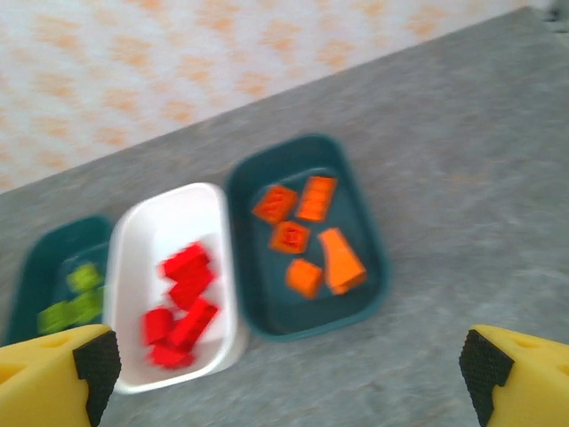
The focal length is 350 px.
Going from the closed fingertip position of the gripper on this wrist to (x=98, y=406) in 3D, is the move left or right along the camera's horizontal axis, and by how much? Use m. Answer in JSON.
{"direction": "left", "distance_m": 0.047}

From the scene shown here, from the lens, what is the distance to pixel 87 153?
66.7cm

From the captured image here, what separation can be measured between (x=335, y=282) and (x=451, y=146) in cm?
24.0

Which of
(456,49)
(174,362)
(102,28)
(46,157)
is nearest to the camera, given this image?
(174,362)

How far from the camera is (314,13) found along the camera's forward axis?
19.54 inches

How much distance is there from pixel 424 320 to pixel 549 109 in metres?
0.313

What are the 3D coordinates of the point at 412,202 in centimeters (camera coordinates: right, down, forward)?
(15.5, -1.0, 43.1)

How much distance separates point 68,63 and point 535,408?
2.090ft

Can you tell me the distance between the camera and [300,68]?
0.568m

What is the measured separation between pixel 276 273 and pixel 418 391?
202mm

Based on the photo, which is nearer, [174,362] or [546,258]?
[546,258]

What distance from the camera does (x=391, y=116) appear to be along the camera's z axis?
0.504 meters

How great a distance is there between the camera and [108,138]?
64.1 cm

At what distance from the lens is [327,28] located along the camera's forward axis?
51.7cm

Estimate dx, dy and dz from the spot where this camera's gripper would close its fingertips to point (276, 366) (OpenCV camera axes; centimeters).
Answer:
(-1.4, 14.1, 29.6)

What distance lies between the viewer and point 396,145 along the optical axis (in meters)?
0.477

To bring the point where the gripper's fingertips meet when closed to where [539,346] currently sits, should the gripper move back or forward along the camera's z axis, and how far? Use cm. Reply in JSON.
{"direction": "back", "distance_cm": 1.7}

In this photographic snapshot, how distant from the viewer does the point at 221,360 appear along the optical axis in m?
0.352

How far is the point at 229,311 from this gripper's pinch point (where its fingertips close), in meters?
0.290

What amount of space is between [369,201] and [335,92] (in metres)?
0.214

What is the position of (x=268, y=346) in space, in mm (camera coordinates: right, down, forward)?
(-23, 158, 403)

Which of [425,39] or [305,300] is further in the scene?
[425,39]

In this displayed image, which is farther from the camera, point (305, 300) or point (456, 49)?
point (456, 49)

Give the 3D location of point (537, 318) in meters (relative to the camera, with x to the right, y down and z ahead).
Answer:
(0.242, 0.105, 0.334)

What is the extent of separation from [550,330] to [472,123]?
26.4 centimetres

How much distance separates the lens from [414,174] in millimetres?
448

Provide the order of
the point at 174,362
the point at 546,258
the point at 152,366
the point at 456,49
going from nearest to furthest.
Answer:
the point at 546,258 < the point at 174,362 < the point at 152,366 < the point at 456,49
